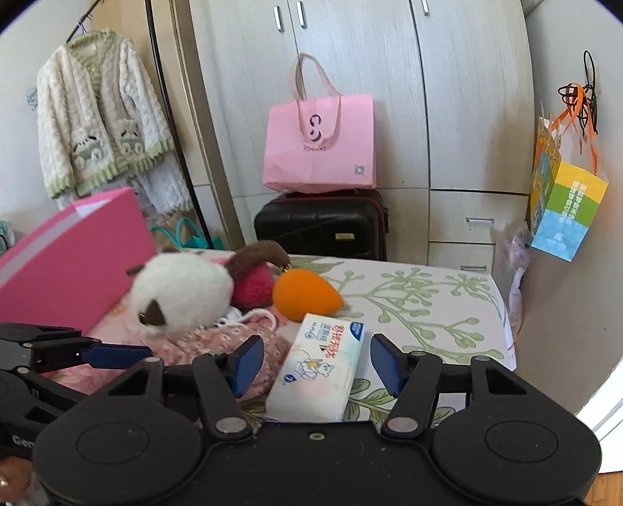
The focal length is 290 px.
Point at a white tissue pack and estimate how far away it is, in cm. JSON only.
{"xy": [312, 387], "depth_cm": 15.4}
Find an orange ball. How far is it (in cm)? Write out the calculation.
Pixel: (299, 292)
Edges: (286, 316), (323, 279)
Apparent span = √((323 - 286)² + (316 - 279)²) = 52 px
Physical span ≈ 4.1 cm
Distance from the camera = focal length × physical span / apparent span = 290 × 4.1 / 52 = 22.9 cm
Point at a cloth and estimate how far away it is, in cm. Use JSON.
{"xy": [102, 122], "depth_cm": 73.8}
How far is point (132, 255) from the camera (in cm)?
31.1
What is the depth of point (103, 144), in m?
0.750
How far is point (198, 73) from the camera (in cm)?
92.0
